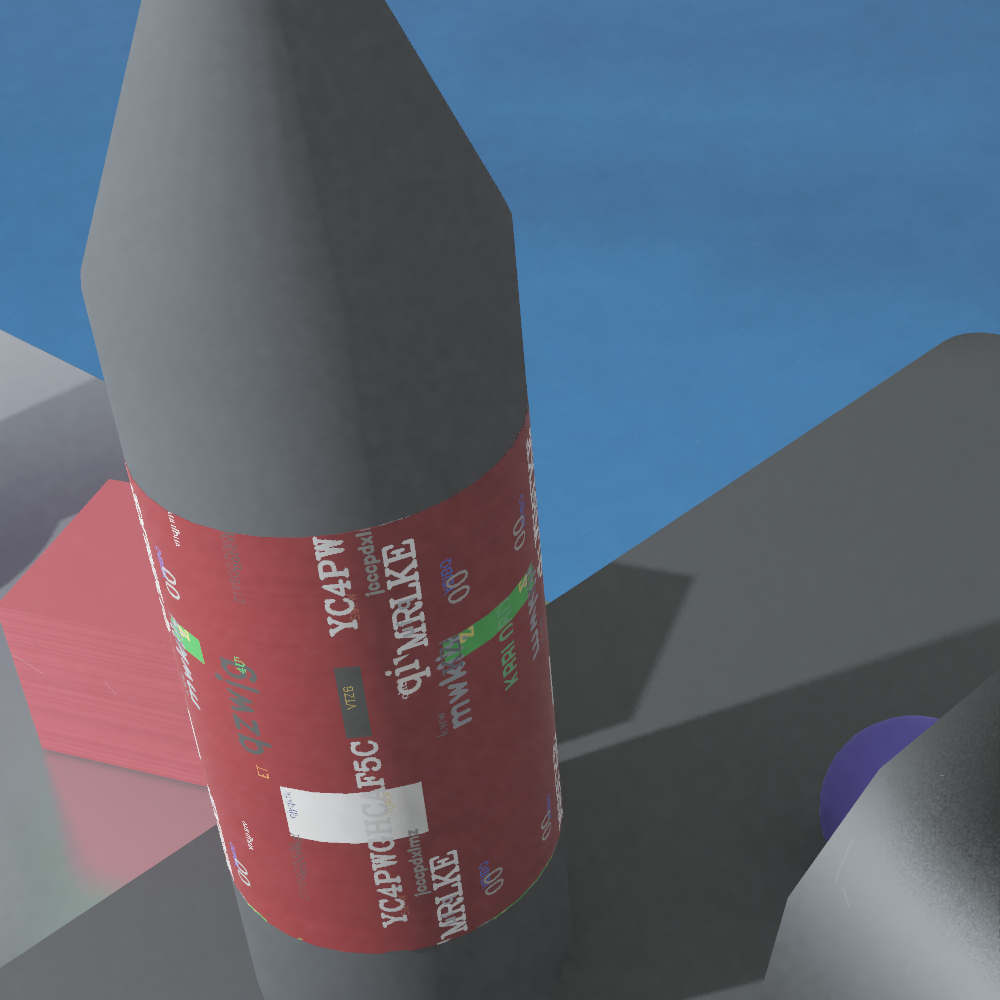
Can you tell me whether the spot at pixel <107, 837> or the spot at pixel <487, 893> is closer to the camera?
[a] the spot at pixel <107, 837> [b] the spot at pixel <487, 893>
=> [b] the spot at pixel <487, 893>
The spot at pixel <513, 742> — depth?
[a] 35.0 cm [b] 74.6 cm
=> [a] 35.0 cm
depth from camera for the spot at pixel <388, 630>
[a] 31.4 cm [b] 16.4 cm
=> [a] 31.4 cm
